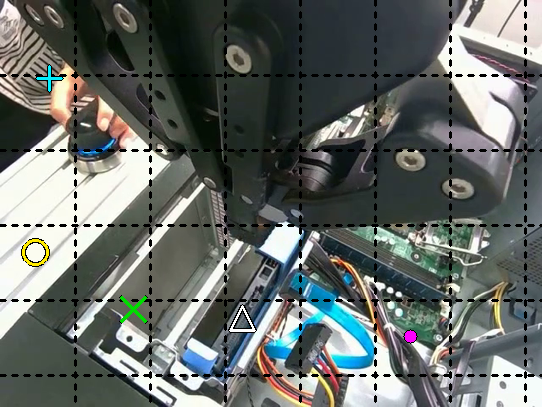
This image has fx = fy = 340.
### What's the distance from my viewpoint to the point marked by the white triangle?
189 millimetres

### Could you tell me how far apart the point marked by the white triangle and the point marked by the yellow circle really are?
297 millimetres

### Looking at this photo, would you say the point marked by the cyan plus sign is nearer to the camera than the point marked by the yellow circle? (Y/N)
N

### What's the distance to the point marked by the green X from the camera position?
247 millimetres

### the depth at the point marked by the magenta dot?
329 millimetres

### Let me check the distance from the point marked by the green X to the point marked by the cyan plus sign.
581 millimetres

